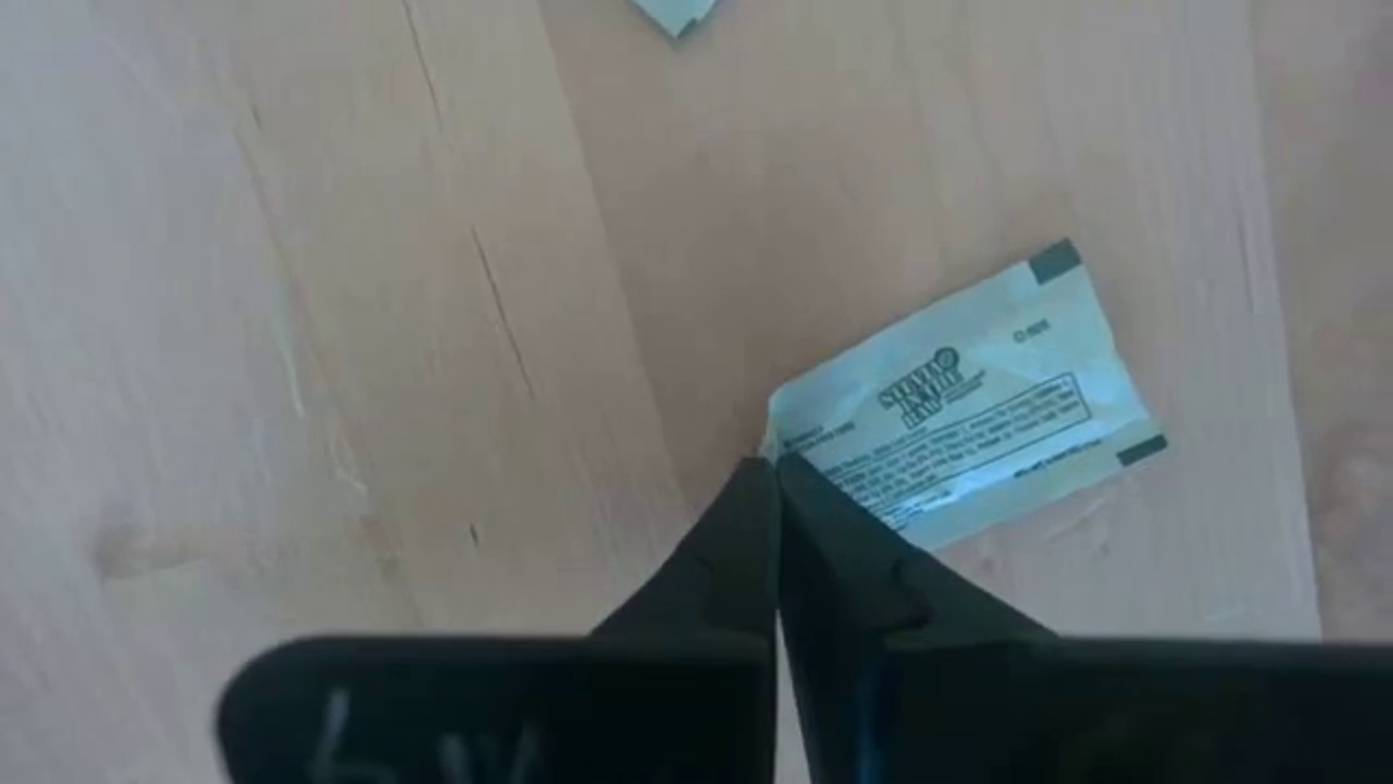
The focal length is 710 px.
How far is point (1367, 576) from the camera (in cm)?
10.3
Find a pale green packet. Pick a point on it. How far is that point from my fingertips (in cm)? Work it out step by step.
Where the fingertips would meet: at (762, 511), depth ≈ 10.9 cm
Pale green packet: at (974, 414), depth ≈ 9.7 cm
Ahead = object depth − fingertip depth = 9.7 − 10.9 = -1.2 cm
Right of the fingertips ≈ 2.8 cm
Down from the fingertips ≈ -1.5 cm
Total distance = √(ahead² + right² + down²) = √((-1.2)² + 2.8² + (-1.5)²) = 3.4 cm
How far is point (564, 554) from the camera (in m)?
0.10
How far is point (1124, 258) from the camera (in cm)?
9.2
